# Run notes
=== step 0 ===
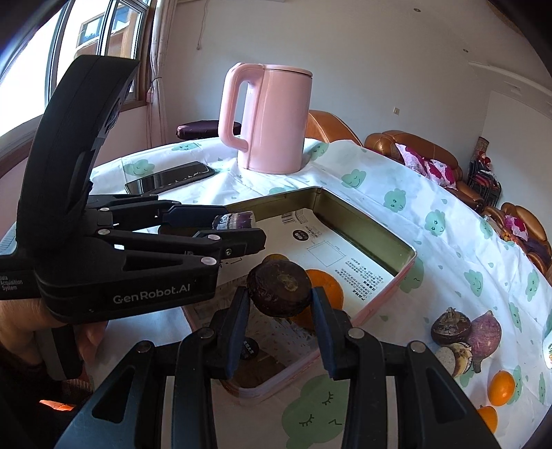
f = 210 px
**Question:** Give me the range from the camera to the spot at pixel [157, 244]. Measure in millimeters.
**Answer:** 91 millimeters

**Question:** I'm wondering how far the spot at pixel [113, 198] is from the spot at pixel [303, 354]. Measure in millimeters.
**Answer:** 185 millimeters

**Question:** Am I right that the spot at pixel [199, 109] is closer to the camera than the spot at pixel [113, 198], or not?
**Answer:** nope

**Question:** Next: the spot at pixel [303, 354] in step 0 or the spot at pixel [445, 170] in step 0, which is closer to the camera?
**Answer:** the spot at pixel [303, 354] in step 0

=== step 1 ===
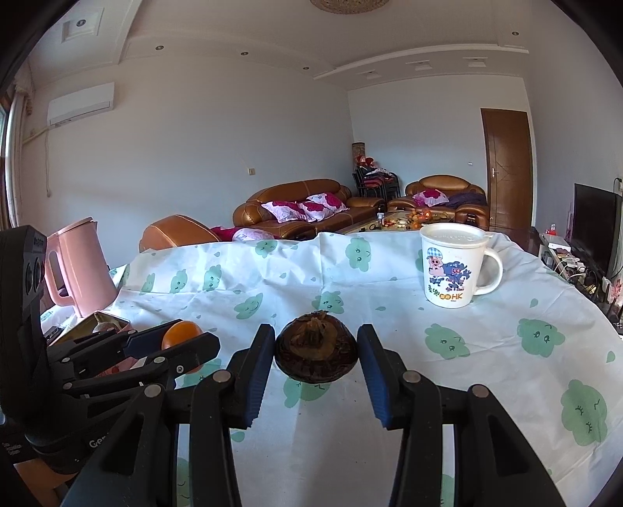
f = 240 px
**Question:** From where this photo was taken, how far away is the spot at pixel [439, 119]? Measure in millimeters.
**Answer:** 3158 millimeters

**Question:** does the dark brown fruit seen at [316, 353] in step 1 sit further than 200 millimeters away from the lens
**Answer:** nope

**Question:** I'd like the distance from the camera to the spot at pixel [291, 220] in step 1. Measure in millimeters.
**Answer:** 2531 millimeters

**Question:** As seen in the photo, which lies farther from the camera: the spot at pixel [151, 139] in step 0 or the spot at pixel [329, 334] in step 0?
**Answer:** the spot at pixel [151, 139] in step 0

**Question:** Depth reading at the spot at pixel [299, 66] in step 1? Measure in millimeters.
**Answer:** 2784 millimeters

